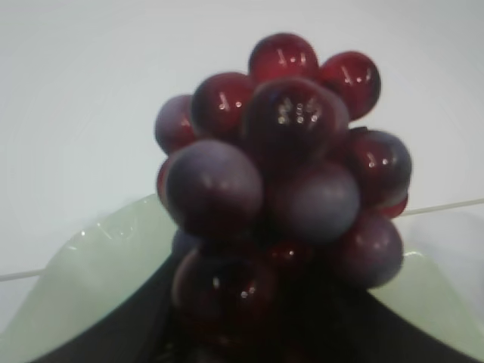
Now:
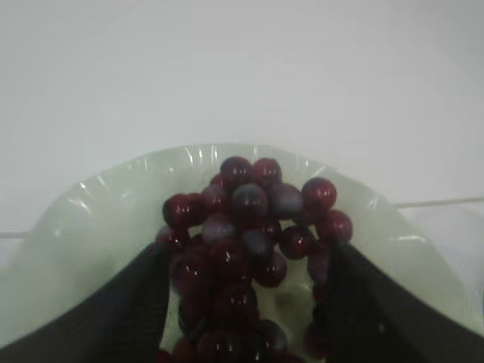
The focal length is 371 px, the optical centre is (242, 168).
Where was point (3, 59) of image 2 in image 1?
[11, 110]
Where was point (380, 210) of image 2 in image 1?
hidden
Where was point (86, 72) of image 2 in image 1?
[89, 117]
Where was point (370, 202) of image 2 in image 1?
hidden
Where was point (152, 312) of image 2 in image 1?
on the gripper
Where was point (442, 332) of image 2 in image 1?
on the gripper
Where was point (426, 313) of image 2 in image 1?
on the gripper
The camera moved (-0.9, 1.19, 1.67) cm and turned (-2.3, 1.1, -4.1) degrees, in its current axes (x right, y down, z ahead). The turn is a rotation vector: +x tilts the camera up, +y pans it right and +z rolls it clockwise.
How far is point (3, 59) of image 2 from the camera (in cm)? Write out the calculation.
Match in image 1: (11, 110)
Lens distortion: small
Without the rotation = (11, 110) rotated by (2.3, -1.1, 4.1) degrees = (4, 77)
Shift in y = 77 - 59 = 18 px
Pixels from centre = 77 - 168 = -91 px
Depth = (focal length · move down - pixels from centre · move ahead) / shift = (371 · 1.19 - (-91) · 1.67) / 18 = (441.49 - (-151.97)) / 18 = 593.46 / 18 = 33.0 cm
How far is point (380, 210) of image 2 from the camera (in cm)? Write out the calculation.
Match in image 1: hidden, so can't triangulate
Depth by eye ≈ 20.6 cm
